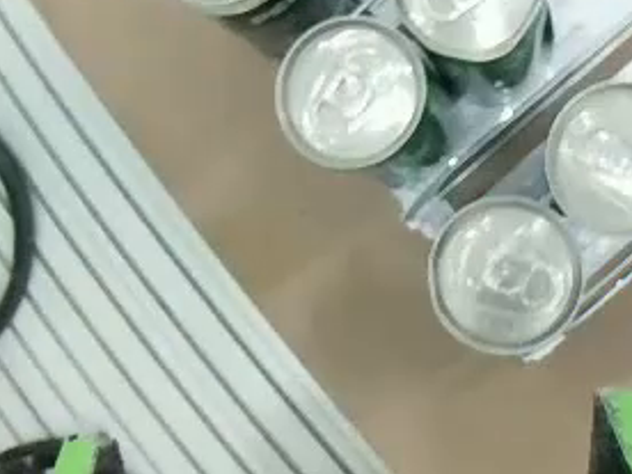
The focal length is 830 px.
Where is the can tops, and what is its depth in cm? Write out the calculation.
Pixel: (351, 88)
Endpoints: (275, 101), (432, 87)
Size in the image = sqrt((432 - 275)**2 + (101 - 87)**2) = 158 px
Physical size ~ 5.4 cm
Depth = focal length * physical size / size in the image = 830 * 5.4 / 158 = 28.4 cm
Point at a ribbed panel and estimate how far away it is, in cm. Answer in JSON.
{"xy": [35, 255], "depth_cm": 60.0}
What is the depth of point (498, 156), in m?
0.403
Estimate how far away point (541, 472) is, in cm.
40.5
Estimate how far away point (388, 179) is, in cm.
40.7
